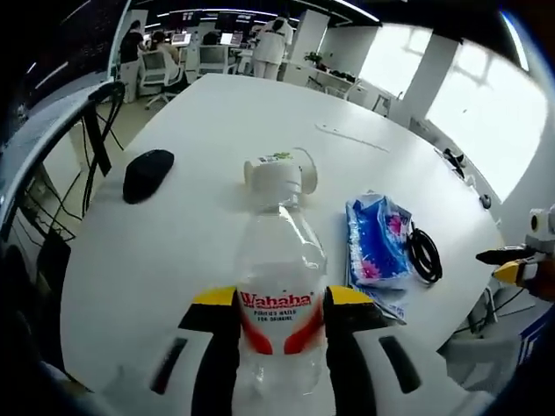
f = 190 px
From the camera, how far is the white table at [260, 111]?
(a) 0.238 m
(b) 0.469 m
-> b
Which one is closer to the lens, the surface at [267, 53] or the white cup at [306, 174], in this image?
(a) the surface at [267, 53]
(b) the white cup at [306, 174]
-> b
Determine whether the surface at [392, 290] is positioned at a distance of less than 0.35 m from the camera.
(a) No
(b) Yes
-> b
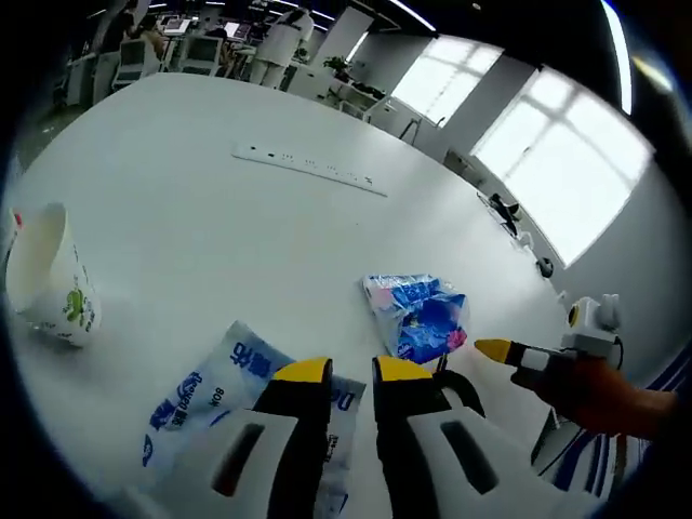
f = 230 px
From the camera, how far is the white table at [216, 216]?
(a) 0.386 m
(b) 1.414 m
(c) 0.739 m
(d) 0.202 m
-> d
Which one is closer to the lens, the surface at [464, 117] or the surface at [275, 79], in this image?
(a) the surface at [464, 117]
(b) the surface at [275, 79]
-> b
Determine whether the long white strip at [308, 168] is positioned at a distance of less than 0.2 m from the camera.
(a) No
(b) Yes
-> a
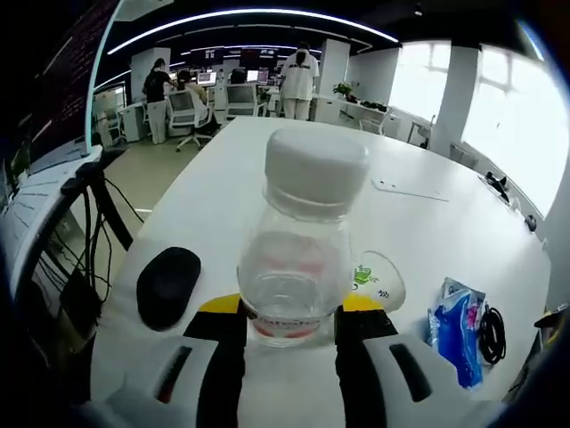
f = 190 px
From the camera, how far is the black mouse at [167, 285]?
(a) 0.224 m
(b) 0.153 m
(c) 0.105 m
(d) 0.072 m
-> b
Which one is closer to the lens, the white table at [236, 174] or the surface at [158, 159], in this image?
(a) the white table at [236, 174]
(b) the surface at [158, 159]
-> a
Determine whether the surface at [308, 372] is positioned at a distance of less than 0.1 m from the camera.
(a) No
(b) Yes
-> a
